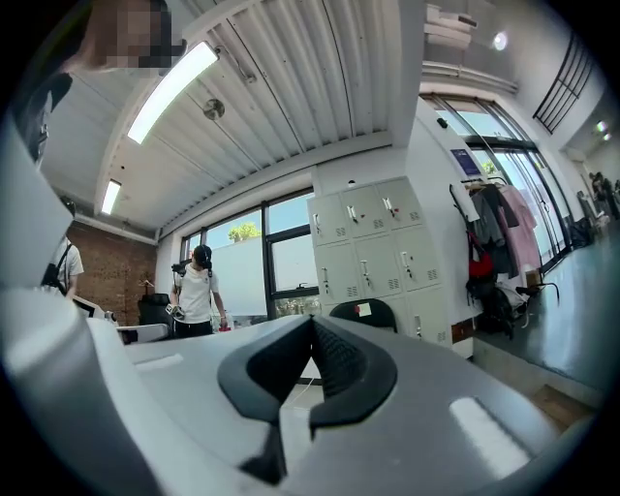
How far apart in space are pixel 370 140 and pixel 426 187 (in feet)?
3.073

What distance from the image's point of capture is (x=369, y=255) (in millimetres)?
990

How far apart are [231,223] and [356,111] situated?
8.805 feet

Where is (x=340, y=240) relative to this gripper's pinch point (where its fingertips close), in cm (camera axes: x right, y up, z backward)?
(20.0, 8.7, -96.6)

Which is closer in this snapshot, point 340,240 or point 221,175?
point 340,240

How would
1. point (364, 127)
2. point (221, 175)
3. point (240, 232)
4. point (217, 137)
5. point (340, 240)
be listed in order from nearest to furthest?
point (340, 240)
point (217, 137)
point (364, 127)
point (221, 175)
point (240, 232)

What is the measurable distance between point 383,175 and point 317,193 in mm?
830

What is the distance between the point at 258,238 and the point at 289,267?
72.3 cm

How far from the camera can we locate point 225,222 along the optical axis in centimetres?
259.9

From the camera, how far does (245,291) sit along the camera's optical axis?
2.065 meters

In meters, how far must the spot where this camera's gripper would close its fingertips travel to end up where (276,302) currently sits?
2.027

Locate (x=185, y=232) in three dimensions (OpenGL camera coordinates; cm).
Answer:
(-303.8, 29.1, -279.0)

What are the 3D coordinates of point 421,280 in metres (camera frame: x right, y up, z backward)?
(0.724, -0.238, -0.846)

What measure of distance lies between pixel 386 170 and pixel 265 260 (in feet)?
6.490

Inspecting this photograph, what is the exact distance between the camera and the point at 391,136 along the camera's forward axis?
1.511 metres

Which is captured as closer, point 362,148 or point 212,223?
point 362,148

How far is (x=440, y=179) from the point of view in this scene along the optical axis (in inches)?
52.51

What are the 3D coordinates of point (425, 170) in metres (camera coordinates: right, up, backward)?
(1.348, 0.902, -1.411)

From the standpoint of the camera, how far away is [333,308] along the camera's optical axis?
3.181 ft

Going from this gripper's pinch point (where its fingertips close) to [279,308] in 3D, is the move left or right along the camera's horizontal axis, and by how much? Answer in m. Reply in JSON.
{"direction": "left", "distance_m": 0.474}

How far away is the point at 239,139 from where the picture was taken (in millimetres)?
1463

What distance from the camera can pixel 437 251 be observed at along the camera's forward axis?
1.209 m

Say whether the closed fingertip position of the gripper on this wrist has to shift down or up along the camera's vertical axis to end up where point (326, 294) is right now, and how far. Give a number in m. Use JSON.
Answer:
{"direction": "down", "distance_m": 0.294}

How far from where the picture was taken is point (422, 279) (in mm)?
846

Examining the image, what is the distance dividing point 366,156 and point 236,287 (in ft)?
8.863

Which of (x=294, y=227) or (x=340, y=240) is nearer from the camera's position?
(x=340, y=240)

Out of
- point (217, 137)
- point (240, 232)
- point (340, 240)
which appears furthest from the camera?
point (240, 232)
